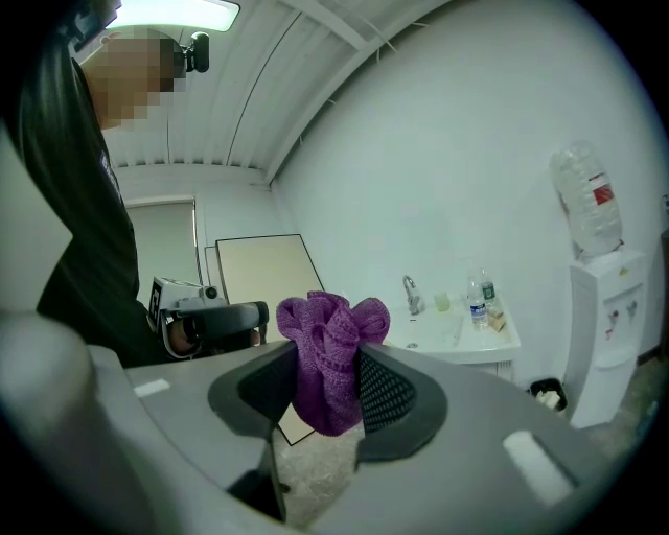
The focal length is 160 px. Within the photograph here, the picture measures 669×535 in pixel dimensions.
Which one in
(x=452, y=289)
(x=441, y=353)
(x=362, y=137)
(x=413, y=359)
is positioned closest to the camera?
(x=413, y=359)

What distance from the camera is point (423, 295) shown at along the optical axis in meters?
0.938

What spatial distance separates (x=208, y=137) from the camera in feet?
3.787

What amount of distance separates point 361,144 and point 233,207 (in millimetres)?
1597

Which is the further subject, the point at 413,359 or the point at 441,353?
the point at 441,353

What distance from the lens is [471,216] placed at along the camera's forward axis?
2.210 feet

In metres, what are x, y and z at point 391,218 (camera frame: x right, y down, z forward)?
(0.400, -0.311, 1.033)

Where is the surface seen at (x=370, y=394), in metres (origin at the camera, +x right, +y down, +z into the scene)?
(0.022, 0.078, 0.077)

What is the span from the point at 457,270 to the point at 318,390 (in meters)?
0.997

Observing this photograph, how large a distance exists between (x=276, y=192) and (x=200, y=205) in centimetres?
102.8

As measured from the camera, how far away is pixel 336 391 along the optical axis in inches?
3.30

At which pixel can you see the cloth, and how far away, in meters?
[332, 355], 0.087 meters

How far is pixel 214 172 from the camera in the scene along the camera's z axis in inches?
61.79

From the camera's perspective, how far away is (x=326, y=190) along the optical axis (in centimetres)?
142.6

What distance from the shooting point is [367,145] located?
104.8 centimetres

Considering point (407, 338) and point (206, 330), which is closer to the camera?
point (206, 330)

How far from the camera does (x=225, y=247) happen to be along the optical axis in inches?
50.12

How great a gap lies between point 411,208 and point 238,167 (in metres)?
2.200
